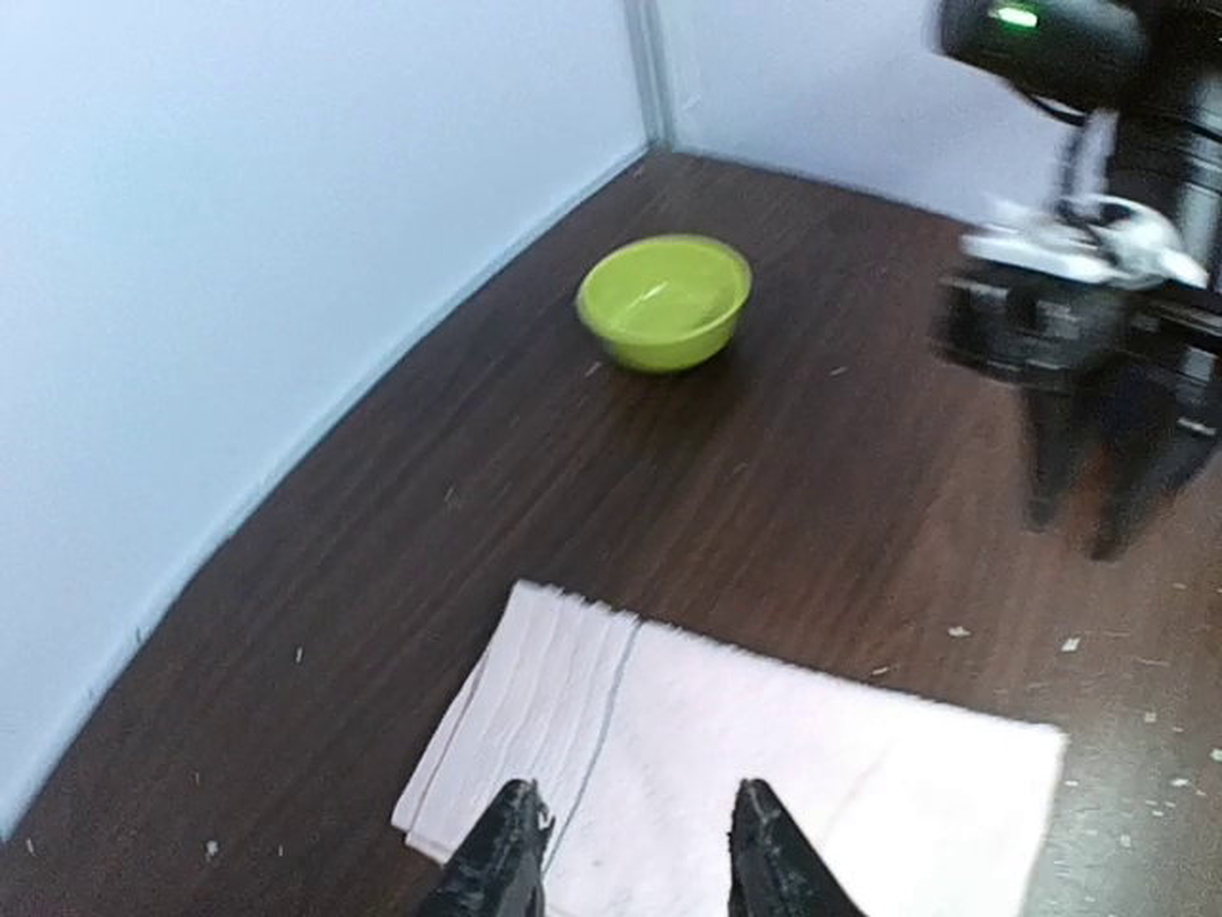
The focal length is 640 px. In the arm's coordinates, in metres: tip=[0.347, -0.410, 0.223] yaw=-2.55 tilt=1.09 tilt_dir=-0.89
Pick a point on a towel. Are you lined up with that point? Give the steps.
Towel: at (638, 721)
Where the gripper would land, going straight down: (711, 871)
Gap right in the picture ≈ -0.034 m
Gap up in the picture ≈ 0.077 m
Picture right, in the arm's axes = (cos(yaw), sin(yaw)) = (cos(-2.55), sin(-2.55)) = (-0.830, -0.558)
Picture up, in the arm's axes = (-sin(yaw), cos(yaw)) = (0.558, -0.830)
Move = gap right × picture right + gap up × picture up = -0.034 × (-0.830, -0.558) + 0.077 × (0.558, -0.830) = (0.071, -0.045) m
New position = tip + move = (0.347, -0.410) + (0.071, -0.045) = (0.418, -0.455) m
Length of the move = √(0.071² + (-0.045)²) = 0.084 m
Lined up (within 0.02 m)? 0.084 ≥ 0.02, so no
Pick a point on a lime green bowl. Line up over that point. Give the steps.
Lime green bowl: at (663, 297)
Where the gripper would land, going straight down: (711, 871)
Gap right in the picture ≈ -0.011 m
Gap up in the picture ≈ 0.381 m
Picture right, in the arm's axes = (cos(yaw), sin(yaw)) = (cos(-2.55), sin(-2.55)) = (-0.830, -0.558)
Picture up, in the arm's axes = (-sin(yaw), cos(yaw)) = (0.558, -0.830)
Move = gap right × picture right + gap up × picture up = -0.011 × (-0.830, -0.558) + 0.381 × (0.558, -0.830) = (0.222, -0.310) m
New position = tip + move = (0.347, -0.410) + (0.222, -0.310) = (0.569, -0.720) m
Length of the move = √(0.222² + (-0.310)²) = 0.381 m
Lined up before the move (within 0.02 m)? 0.381 ≥ 0.02, so no
